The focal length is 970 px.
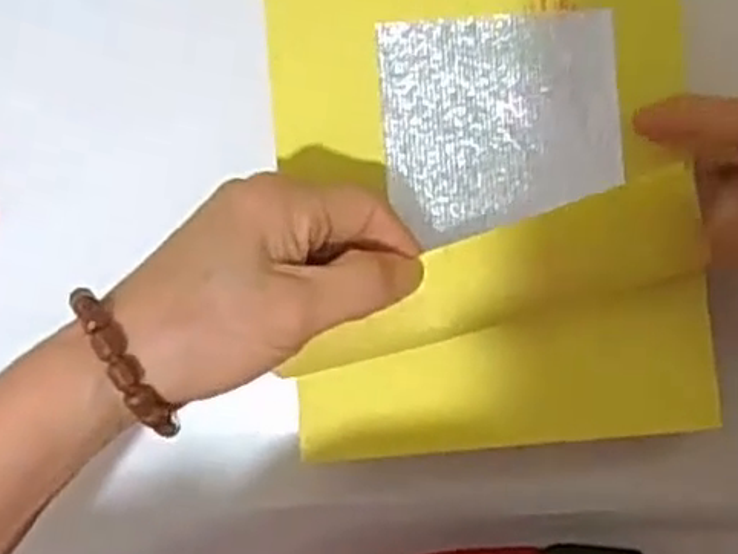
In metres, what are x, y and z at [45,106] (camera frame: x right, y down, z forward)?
(-0.146, -0.078, 0.453)

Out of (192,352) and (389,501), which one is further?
(389,501)

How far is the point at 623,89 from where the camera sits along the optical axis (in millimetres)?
365

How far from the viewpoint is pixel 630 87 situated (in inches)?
14.35

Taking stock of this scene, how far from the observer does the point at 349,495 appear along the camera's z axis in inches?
16.60

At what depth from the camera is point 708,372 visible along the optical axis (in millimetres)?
349

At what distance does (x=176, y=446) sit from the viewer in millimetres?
428

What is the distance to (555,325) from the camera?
1.135 feet

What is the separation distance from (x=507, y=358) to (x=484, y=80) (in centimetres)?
10.7

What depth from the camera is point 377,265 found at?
30.9 cm

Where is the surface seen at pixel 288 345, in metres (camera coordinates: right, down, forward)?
(-0.024, 0.021, 0.303)

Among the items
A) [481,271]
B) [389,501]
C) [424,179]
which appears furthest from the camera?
[389,501]

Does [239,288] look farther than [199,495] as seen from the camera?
No

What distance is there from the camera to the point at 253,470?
42.6 centimetres

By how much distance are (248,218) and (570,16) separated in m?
0.15

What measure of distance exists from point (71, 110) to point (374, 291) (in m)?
0.22

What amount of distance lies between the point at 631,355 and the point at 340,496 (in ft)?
0.49

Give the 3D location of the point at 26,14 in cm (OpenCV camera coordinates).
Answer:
(-15.5, -11.9, 45.2)

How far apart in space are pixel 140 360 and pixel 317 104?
134mm

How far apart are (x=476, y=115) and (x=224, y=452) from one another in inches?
7.15

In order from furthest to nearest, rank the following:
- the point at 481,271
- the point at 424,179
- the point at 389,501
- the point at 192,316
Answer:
the point at 389,501 > the point at 424,179 > the point at 481,271 > the point at 192,316

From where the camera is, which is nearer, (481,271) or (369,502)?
(481,271)

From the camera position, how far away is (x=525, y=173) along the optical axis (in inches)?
14.56
